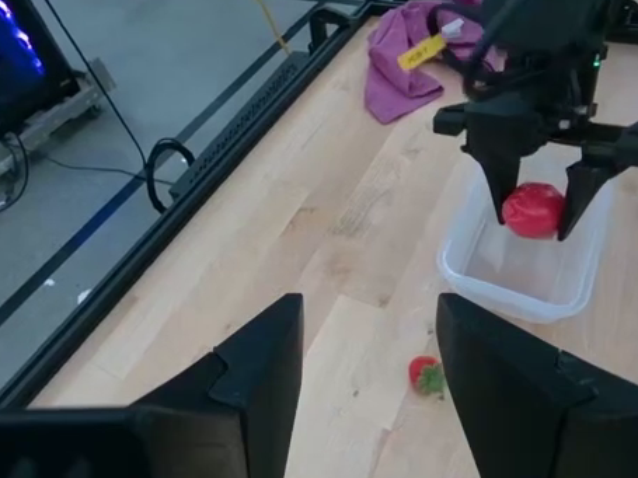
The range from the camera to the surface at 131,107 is 229 cm.
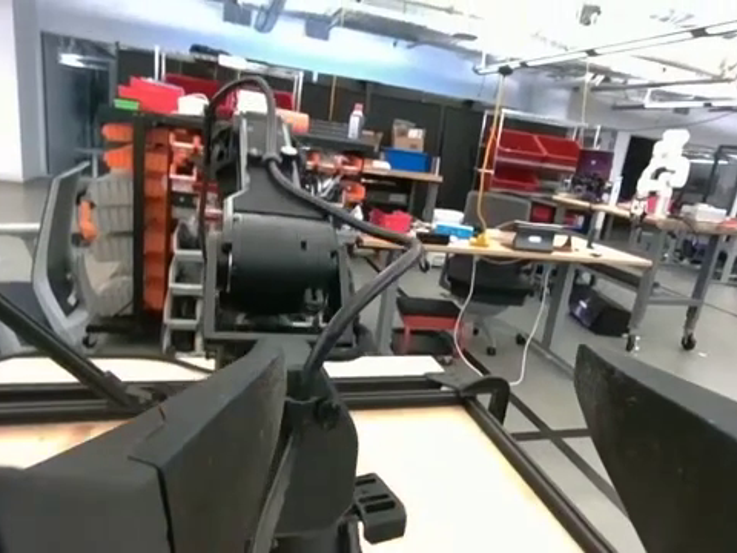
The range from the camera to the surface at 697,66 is 496 cm.
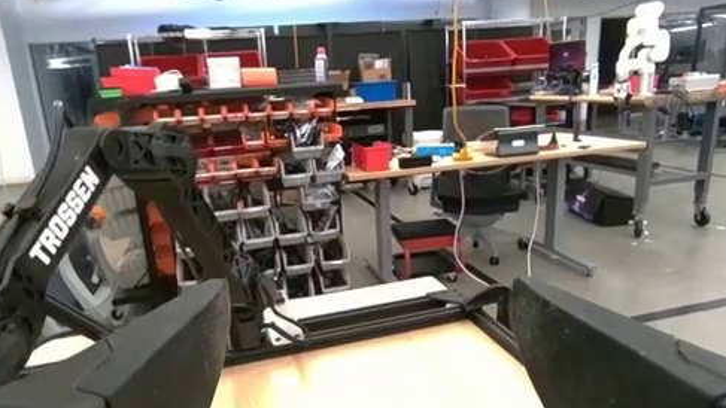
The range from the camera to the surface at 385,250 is 285 cm.
